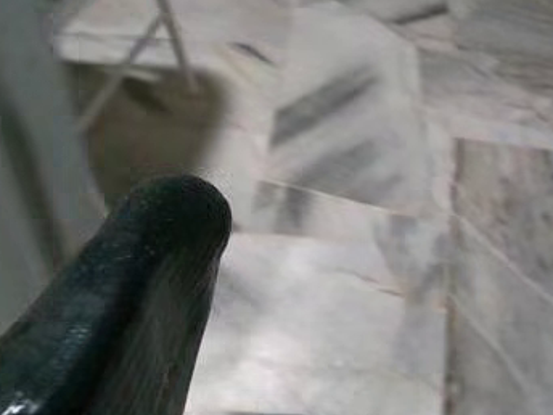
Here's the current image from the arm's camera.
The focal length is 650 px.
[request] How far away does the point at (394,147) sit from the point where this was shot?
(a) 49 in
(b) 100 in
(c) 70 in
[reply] a
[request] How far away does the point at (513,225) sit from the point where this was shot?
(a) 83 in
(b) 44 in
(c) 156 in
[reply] b
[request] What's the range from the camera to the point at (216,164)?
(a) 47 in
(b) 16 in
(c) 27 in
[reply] a
